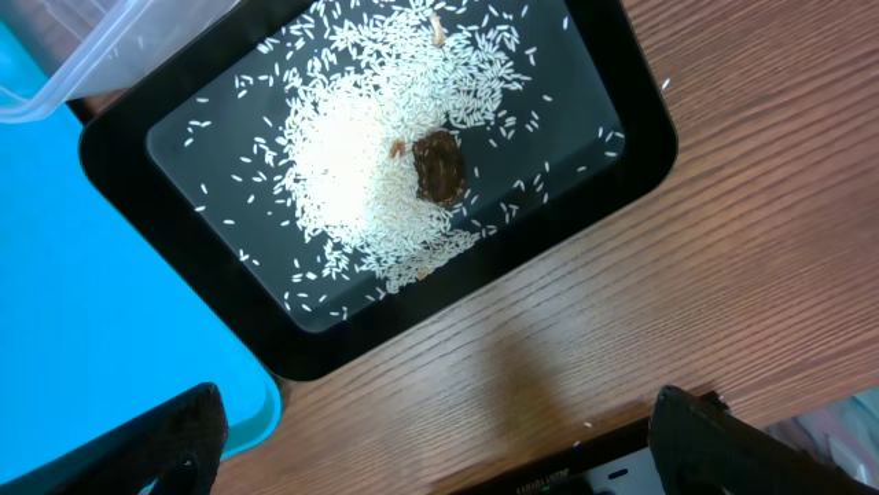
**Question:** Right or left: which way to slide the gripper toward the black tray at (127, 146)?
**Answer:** left

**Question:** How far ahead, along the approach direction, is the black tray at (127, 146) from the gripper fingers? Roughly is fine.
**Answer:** 7 inches

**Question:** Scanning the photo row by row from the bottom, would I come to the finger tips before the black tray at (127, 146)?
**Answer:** yes

